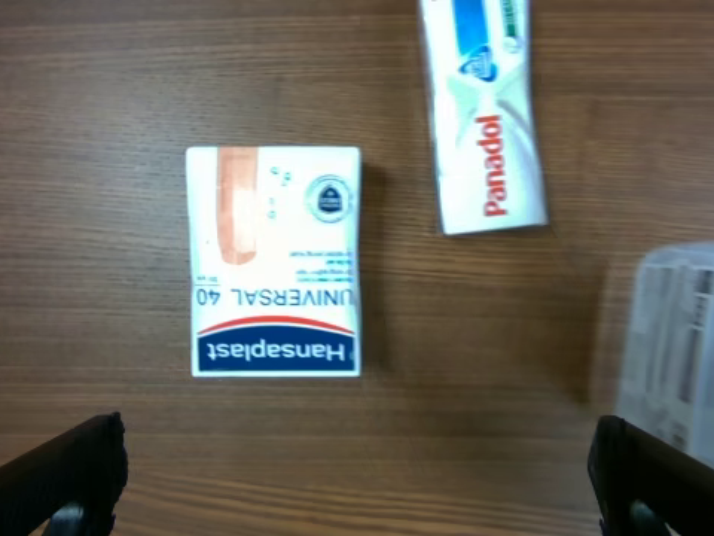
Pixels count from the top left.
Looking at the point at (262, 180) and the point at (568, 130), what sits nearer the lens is the point at (262, 180).
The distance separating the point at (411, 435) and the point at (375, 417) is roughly 2.2 cm.
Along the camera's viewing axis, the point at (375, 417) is 26.2 cm out.
